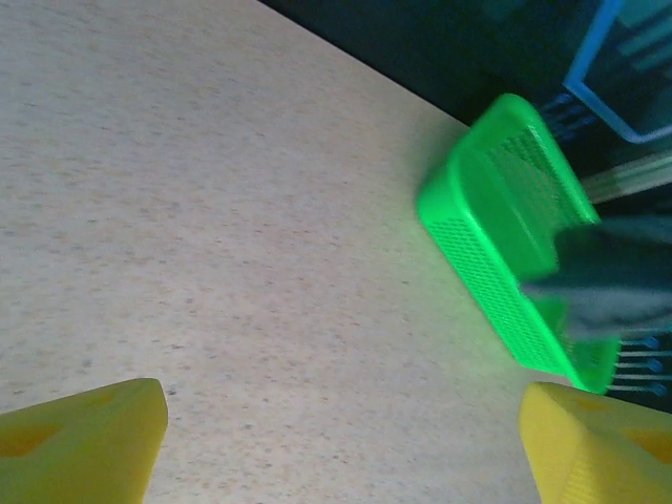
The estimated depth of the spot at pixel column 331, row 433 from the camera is 39 centimeters.
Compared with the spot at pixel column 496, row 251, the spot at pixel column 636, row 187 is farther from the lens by 27 centimeters.
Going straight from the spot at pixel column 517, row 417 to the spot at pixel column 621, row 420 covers 56 centimeters.
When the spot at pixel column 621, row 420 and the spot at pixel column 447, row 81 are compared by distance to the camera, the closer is the spot at pixel column 621, row 420.
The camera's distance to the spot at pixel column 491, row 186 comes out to 63 centimeters.
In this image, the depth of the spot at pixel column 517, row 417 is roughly 56 centimeters.
